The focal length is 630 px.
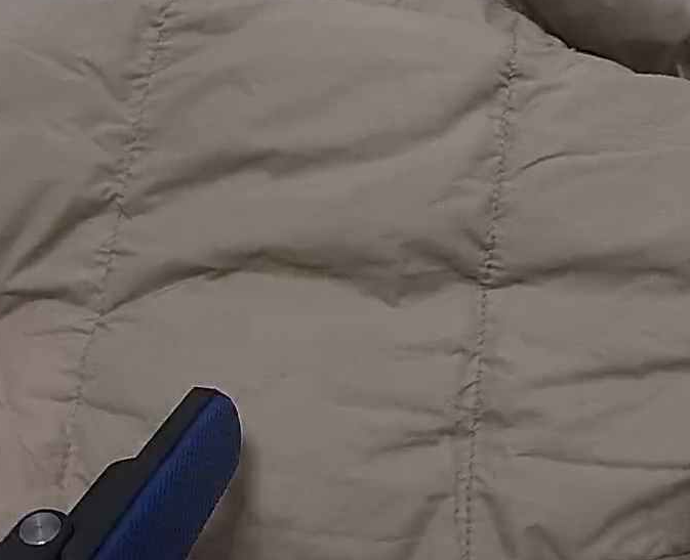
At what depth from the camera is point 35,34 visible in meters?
0.163

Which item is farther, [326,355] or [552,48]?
[552,48]

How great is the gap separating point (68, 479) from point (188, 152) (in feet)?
0.290

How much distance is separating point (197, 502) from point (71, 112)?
0.113m

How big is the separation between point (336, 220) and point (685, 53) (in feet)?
0.411

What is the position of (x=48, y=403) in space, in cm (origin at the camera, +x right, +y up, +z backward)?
(-7.8, -3.3, -14.9)

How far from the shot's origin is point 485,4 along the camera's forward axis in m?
0.180

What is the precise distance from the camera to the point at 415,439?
14.1 centimetres

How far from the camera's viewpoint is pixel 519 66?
0.538ft

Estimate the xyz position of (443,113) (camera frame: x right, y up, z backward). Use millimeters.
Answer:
(25, 43, -159)

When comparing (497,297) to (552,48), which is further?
(552,48)

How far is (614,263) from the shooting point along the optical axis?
0.149m

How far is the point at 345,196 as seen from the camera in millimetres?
156

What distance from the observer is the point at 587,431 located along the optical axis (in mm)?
134

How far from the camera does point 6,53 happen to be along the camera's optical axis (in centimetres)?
16.2

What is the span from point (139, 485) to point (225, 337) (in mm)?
71

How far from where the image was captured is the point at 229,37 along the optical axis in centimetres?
16.3

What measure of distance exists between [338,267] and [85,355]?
0.071 meters

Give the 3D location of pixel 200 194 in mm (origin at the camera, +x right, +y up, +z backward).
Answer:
(-38, 21, -160)

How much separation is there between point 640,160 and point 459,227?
0.176 feet

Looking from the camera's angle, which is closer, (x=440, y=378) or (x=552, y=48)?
(x=440, y=378)
